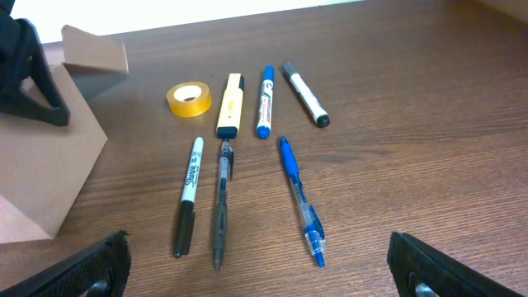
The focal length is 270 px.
(1) What's the camera depth reading for the yellow highlighter? In cm, please. Roughly is fine.
Solution: 31 centimeters
(2) What's the minimum gripper opening that fits around the tape roll? In cm, please. Roughly is fine.
Solution: 5 centimeters
(3) Which of these is closer to the viewer: the blue-capped marker @ 314,232 or the tape roll?
Solution: the blue-capped marker
